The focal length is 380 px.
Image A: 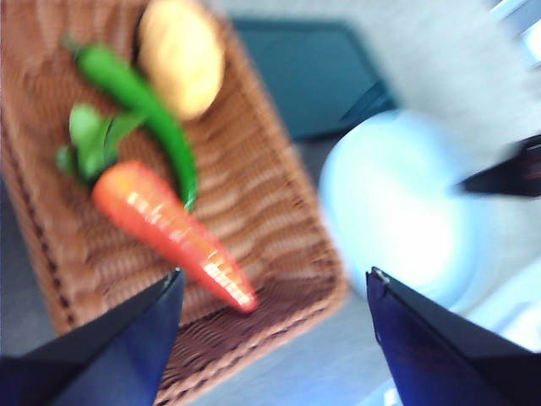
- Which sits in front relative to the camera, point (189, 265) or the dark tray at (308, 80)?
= point (189, 265)
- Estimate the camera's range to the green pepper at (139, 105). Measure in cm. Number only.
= 29.4
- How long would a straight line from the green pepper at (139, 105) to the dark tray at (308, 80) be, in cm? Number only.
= 22.2
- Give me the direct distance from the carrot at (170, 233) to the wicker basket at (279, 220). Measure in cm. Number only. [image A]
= 9.6
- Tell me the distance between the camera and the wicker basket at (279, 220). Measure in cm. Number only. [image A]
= 32.1
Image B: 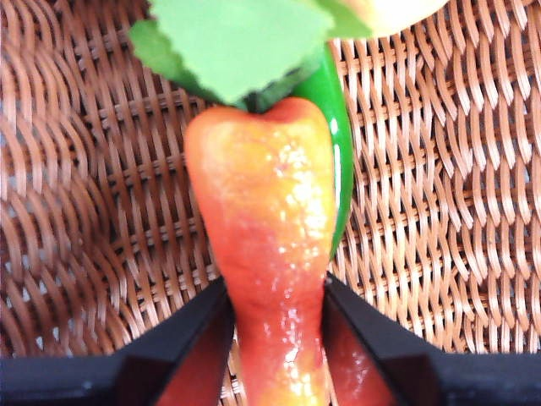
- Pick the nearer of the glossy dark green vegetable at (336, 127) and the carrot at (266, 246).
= carrot
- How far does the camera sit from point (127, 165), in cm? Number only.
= 14.6
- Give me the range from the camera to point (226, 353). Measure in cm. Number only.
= 11.3
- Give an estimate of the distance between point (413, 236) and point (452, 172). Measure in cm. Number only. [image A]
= 11.8
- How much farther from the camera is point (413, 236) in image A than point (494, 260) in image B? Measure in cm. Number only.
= 27.5
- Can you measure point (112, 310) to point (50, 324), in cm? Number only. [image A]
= 20.3
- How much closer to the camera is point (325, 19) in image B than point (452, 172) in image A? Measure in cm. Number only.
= 39.4
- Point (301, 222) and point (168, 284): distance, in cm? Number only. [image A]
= 21.6
